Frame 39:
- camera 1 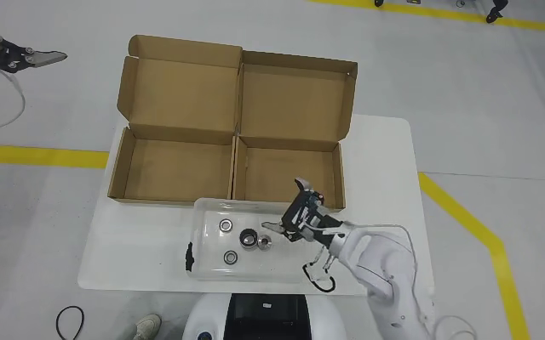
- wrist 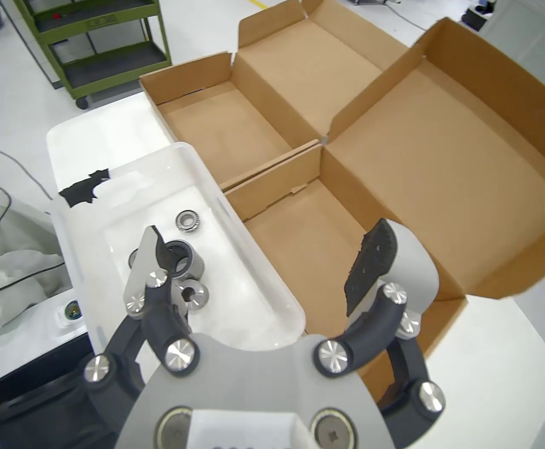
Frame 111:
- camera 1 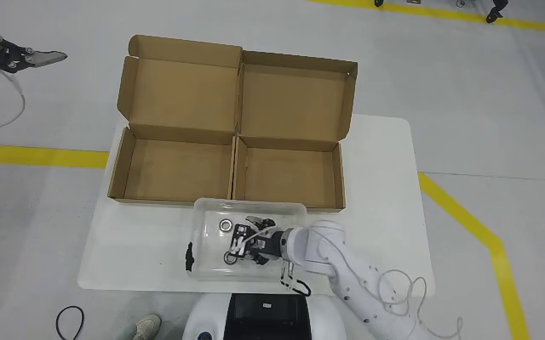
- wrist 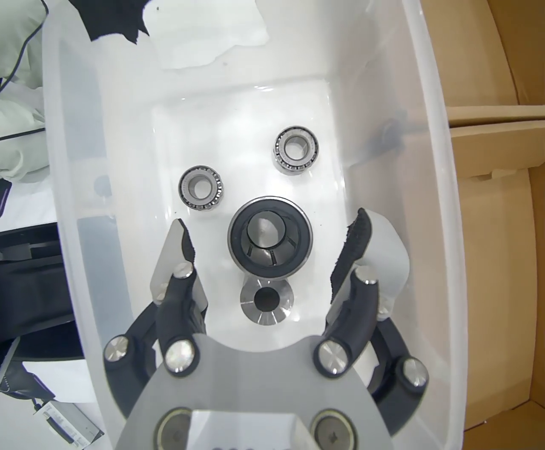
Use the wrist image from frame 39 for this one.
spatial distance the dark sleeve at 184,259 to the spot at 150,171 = 0.142 m
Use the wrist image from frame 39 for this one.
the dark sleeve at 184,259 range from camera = 0.272 m
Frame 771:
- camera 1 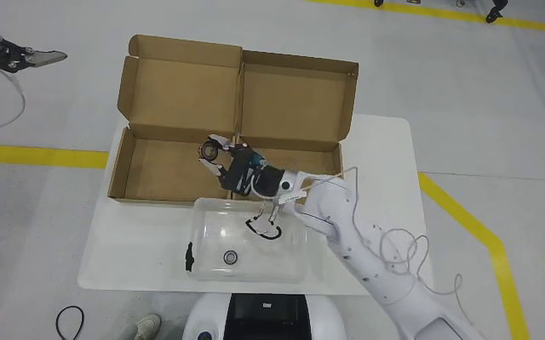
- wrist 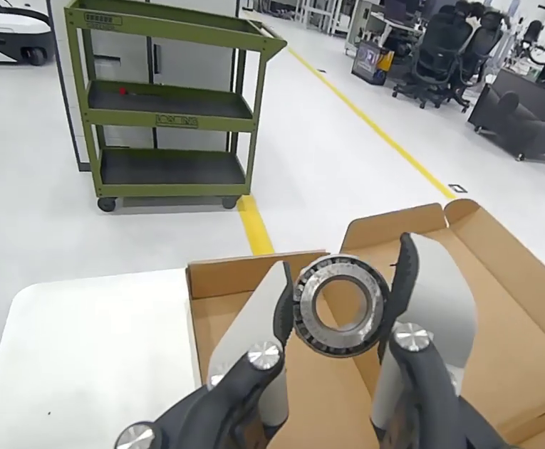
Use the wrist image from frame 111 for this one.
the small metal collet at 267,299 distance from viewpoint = 0.141 m
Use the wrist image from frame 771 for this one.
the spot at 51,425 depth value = 0.367 m
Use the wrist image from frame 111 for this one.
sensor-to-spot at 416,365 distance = 0.067 m
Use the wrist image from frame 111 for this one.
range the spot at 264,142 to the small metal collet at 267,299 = 0.133 m
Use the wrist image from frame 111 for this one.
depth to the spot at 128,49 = 0.123 m
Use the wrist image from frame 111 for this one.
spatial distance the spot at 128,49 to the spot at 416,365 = 0.221 m
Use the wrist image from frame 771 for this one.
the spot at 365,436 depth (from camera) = 0.360 m
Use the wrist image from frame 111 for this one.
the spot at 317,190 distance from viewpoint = 0.188 m
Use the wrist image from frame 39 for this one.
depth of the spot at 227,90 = 0.479 m
